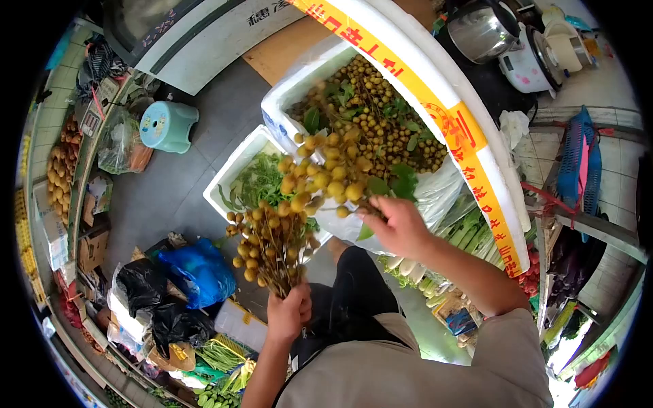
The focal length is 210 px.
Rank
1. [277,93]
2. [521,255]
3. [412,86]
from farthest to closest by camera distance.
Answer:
[277,93]
[521,255]
[412,86]

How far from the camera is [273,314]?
0.325 meters

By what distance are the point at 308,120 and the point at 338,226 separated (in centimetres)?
34.9

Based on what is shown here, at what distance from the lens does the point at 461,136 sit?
186 mm

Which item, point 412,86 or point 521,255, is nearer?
point 412,86

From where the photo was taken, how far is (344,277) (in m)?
0.699

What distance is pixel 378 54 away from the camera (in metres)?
0.165

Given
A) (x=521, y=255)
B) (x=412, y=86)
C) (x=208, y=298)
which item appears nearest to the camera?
(x=412, y=86)

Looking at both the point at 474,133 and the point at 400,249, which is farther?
the point at 400,249

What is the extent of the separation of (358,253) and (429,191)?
0.336 metres

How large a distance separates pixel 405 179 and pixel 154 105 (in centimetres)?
136.7

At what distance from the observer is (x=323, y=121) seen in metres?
0.657

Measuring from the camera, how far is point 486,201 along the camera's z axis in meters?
0.216

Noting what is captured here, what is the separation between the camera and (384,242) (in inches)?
12.48

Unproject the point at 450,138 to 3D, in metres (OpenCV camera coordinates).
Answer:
(0.126, -0.072, 0.193)

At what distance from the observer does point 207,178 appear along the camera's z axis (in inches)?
45.28

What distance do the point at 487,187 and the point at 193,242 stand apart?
5.177 feet

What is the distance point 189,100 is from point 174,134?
0.940 feet

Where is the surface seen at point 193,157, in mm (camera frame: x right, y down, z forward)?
(-921, -310, 1117)

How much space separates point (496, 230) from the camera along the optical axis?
23.2 cm

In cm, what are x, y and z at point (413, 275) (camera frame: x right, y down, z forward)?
(42.8, 38.0, 102.1)

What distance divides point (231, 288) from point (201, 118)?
1137 millimetres
